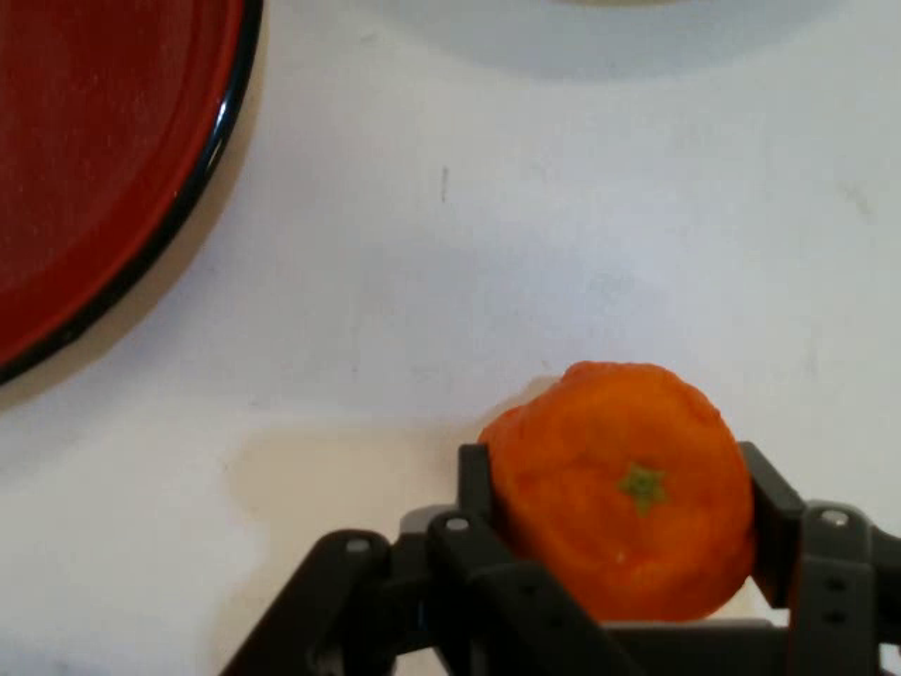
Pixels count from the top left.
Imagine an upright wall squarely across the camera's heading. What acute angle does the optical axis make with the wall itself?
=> 3 deg
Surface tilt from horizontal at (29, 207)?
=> 10 deg
